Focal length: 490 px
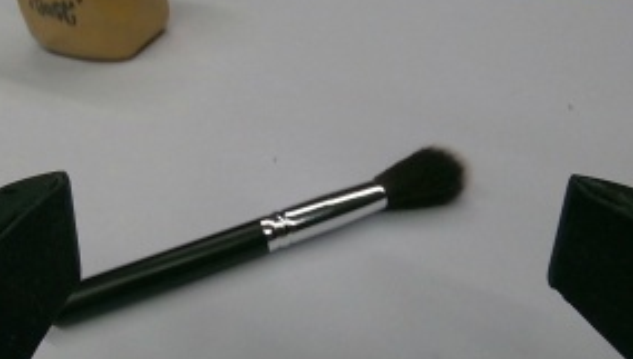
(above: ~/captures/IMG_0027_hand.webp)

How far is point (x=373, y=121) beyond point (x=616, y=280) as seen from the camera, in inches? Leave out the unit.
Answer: 6.0
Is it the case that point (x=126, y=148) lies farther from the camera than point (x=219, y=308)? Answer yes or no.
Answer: yes
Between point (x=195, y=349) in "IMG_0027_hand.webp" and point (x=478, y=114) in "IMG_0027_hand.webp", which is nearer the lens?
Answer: point (x=195, y=349) in "IMG_0027_hand.webp"
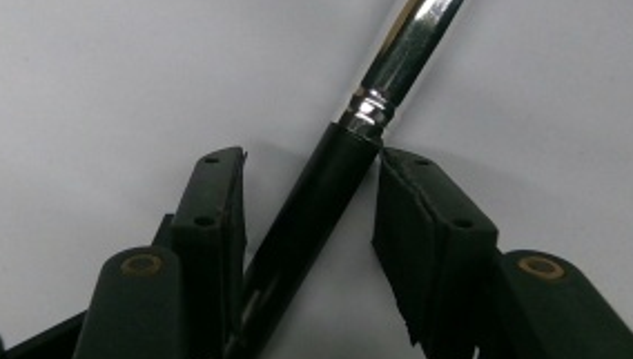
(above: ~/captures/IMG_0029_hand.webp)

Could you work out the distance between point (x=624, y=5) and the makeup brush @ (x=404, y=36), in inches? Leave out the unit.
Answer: 2.3
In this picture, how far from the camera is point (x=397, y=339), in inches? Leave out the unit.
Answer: 4.5
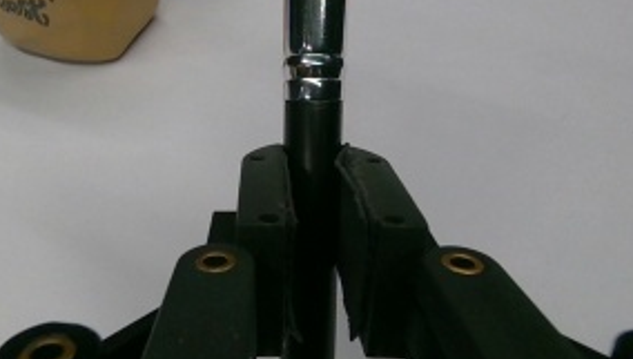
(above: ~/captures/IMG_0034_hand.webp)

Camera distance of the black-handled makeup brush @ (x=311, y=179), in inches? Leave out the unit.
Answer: 3.4
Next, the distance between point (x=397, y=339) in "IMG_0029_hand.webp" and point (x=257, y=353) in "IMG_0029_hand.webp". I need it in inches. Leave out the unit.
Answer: 1.3
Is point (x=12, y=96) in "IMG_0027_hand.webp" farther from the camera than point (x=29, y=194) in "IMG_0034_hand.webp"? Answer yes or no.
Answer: yes
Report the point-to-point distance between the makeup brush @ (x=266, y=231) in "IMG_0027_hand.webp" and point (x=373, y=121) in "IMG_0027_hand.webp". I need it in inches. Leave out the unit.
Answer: 3.6
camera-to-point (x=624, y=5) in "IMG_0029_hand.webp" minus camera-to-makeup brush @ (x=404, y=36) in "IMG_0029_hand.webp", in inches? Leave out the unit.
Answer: 0.9
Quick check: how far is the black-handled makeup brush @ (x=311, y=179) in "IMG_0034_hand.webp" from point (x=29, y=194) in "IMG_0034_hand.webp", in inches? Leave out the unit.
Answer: 5.7
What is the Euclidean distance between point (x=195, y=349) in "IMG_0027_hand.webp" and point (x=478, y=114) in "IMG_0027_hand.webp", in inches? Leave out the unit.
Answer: 6.5
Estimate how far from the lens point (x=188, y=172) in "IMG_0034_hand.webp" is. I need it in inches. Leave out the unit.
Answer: 7.4
